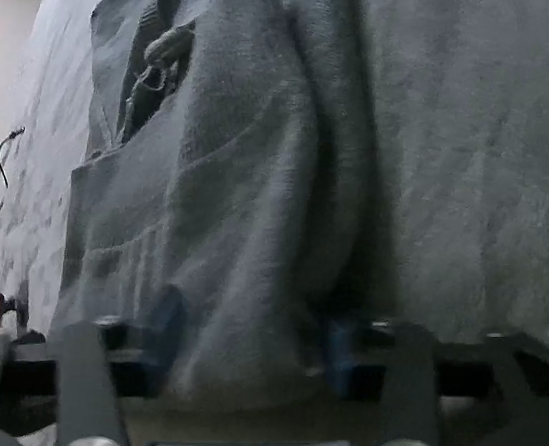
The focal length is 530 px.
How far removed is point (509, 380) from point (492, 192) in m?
0.055

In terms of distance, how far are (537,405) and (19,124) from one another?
1124 mm

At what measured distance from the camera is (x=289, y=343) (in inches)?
4.82

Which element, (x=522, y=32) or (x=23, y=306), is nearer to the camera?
(x=522, y=32)

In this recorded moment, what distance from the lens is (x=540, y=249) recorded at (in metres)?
0.105

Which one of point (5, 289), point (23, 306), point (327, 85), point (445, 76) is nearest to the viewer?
point (445, 76)

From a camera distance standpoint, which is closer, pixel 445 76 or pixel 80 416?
pixel 80 416

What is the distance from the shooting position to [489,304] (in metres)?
0.113

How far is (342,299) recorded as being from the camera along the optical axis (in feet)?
0.456

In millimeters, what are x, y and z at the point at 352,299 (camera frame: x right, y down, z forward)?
(20, 20, 137)

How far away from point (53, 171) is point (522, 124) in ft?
1.906

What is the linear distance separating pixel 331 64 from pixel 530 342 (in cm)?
10.7

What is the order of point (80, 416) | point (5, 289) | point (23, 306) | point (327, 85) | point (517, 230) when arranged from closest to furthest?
point (80, 416)
point (517, 230)
point (327, 85)
point (23, 306)
point (5, 289)

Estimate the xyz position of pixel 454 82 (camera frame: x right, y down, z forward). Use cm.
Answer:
(4.7, -3.6, 13.1)

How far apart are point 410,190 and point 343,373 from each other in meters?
0.063

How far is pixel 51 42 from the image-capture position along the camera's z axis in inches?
34.79

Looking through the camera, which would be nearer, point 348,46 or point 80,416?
point 80,416

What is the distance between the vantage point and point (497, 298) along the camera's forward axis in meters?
0.112

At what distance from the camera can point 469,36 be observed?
0.427 feet

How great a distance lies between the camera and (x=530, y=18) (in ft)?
0.383

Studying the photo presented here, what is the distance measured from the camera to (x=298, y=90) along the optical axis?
159 mm

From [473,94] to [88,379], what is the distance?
0.109 meters

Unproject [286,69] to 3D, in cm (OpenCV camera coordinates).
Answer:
(0.4, -4.8, 16.4)
